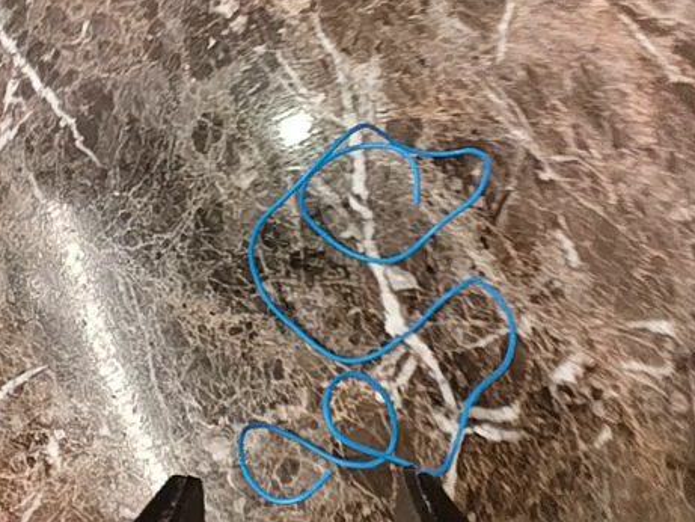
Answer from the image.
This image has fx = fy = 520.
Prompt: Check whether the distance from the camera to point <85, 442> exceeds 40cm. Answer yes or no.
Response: no

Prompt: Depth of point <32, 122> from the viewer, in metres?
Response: around 0.226m

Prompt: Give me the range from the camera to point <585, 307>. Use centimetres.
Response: around 18.7cm

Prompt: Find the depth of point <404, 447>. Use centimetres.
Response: around 18.4cm

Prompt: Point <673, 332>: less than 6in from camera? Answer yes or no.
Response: no

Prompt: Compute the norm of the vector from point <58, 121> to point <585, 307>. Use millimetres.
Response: around 256mm

